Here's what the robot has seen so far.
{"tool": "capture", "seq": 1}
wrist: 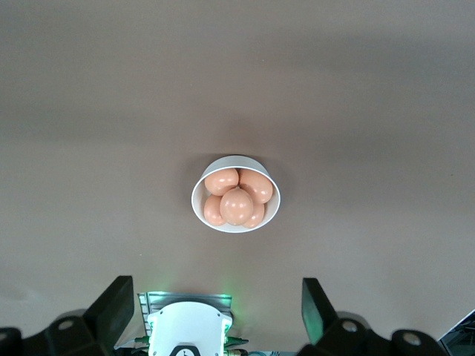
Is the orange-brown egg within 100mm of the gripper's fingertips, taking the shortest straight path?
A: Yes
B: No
B

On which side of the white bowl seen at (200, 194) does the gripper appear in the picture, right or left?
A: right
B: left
A

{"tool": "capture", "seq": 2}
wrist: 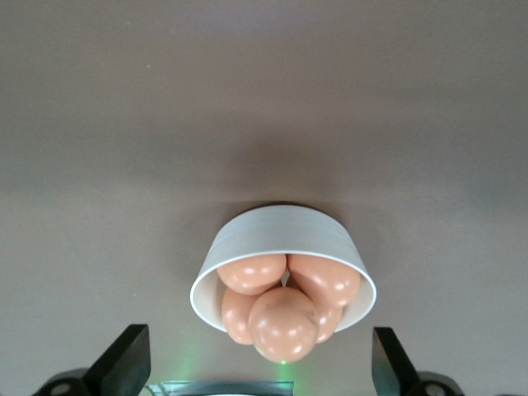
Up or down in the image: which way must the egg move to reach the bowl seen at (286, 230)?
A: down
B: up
B

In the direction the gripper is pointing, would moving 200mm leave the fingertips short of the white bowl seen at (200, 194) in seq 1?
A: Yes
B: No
A

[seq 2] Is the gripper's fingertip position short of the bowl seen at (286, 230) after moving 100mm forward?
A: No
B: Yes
A

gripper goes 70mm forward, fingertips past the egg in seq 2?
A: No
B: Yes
B

